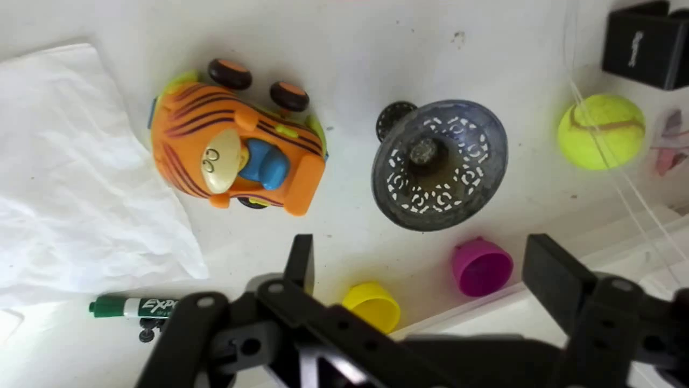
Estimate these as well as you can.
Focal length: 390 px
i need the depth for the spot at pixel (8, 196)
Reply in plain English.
Around 29.1 cm.
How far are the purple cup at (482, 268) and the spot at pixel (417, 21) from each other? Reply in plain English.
Approximately 25.3 cm.
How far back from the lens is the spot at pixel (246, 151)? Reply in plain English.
The camera is 26.1 cm from the spot at pixel (246, 151).
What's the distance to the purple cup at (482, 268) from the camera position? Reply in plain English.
41.3 cm or so.
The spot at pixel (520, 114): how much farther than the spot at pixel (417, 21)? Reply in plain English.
5.8 cm behind.
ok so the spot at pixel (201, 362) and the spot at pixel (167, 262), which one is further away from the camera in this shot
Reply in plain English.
The spot at pixel (167, 262), I'd say.
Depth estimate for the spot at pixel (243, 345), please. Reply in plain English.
Close to 11.2 cm.
